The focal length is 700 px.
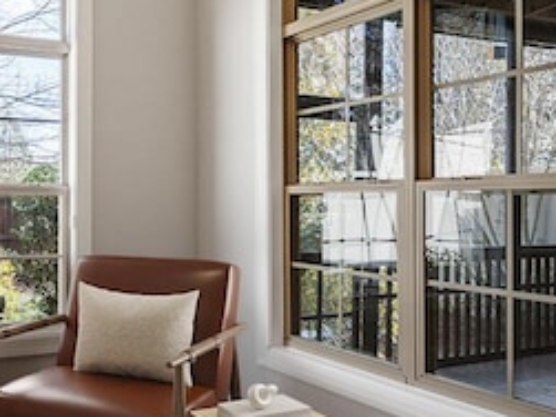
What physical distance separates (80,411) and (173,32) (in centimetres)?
215

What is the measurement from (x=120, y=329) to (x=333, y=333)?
905mm

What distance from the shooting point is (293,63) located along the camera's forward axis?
3.29 metres

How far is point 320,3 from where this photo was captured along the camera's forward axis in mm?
3145

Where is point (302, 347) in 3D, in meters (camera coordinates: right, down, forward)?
(0.09, 0.62, 3.20)

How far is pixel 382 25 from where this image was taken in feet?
9.36

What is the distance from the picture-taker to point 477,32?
2.51 metres

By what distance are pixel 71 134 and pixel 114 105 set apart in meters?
0.27

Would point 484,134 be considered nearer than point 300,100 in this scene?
Yes

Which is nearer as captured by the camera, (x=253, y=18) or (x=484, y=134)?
(x=484, y=134)

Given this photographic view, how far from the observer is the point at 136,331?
2804 millimetres

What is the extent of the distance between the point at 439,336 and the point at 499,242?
16.4 inches

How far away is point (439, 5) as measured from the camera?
2.66m

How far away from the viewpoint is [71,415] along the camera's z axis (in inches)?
94.7

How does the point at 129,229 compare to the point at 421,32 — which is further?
the point at 129,229

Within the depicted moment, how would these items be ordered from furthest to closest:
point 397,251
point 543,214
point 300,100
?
point 300,100 > point 397,251 > point 543,214

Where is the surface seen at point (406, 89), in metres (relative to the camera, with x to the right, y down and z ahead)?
(0.44, -0.43, 2.69)

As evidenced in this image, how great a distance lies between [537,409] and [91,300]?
5.51 feet

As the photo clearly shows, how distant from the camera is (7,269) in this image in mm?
3329

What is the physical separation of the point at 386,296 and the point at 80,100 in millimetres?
1759

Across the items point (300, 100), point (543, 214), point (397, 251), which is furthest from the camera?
point (300, 100)

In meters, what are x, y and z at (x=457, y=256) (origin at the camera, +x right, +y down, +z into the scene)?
(0.59, 0.16, 2.56)

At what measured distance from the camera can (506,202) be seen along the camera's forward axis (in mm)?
2392
